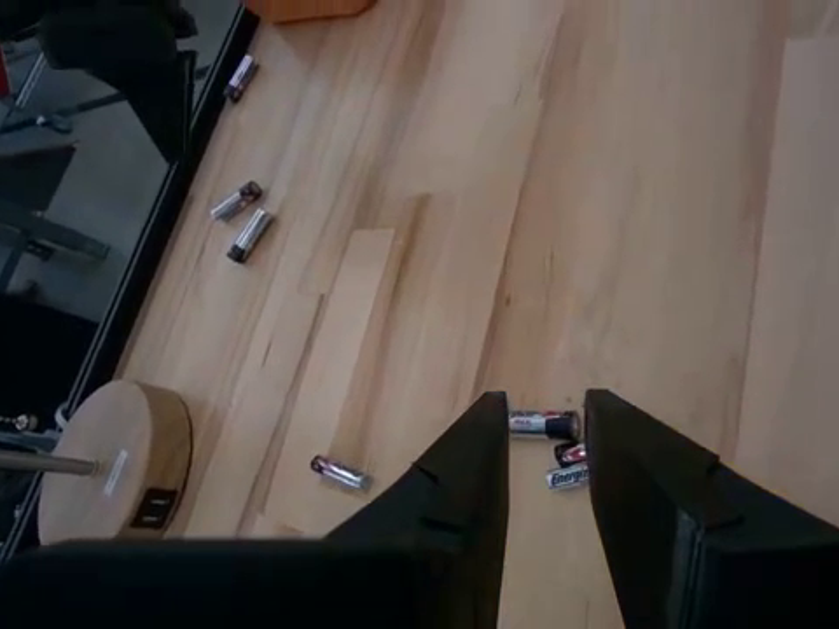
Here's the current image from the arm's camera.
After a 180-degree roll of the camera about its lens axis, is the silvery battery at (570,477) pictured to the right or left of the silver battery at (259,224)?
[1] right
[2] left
2
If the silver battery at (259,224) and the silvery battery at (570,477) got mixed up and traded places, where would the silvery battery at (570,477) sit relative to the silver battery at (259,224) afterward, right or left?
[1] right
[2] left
2
